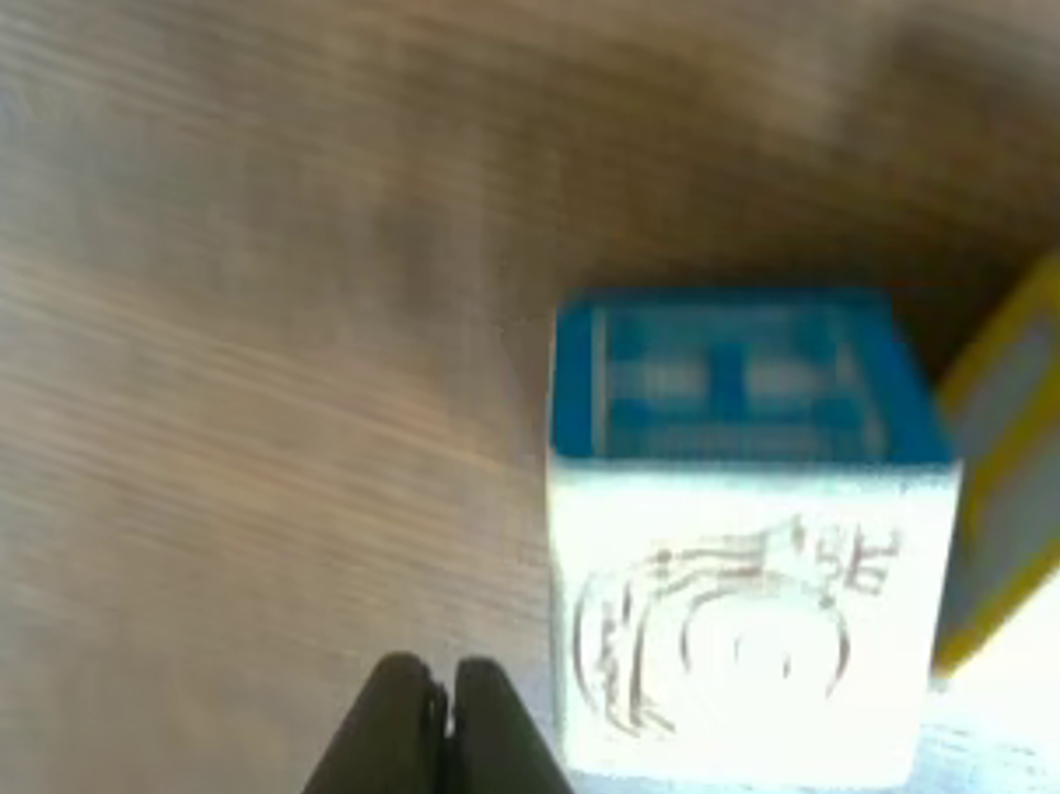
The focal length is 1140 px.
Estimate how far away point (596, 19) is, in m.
0.10
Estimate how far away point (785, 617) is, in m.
0.09
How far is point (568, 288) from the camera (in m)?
0.11
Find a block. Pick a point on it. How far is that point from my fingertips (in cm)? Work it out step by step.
Where the fingertips would meet: at (432, 714), depth ≈ 9.5 cm
Block: at (750, 473), depth ≈ 8.3 cm
Forward = object depth - fingertip depth = 8.3 - 9.5 = -1.2 cm
Right of the fingertips ≈ 2.3 cm
Down from the fingertips ≈ -2.2 cm
Distance = sqrt(forward^2 + right^2 + down^2) = sqrt((-1.2)^2 + 2.3^2 + (-2.2)^2) = 3.4 cm
